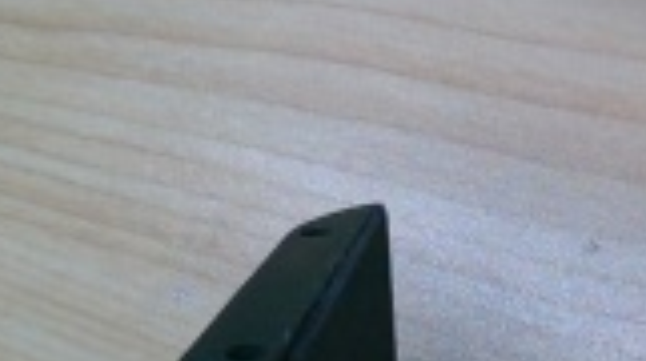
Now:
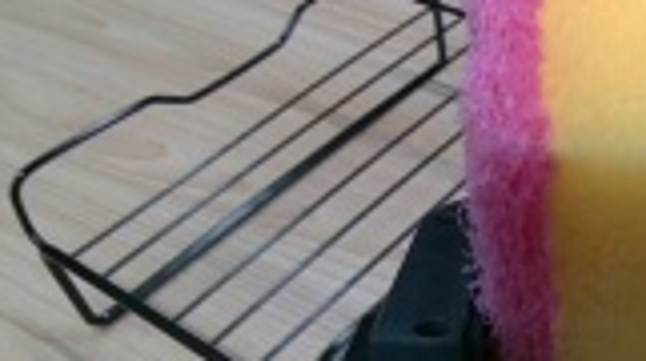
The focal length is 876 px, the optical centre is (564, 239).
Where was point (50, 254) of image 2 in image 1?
out of view
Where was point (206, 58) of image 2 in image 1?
out of view
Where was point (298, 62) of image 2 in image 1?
out of view
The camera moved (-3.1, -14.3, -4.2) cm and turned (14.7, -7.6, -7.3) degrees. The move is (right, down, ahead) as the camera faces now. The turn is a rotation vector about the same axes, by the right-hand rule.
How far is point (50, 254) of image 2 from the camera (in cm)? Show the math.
Match in image 1: out of view, so can't triangulate
Depth ~ 27.8 cm
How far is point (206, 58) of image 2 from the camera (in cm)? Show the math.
Match in image 1: out of view, so can't triangulate
Depth ~ 43.7 cm
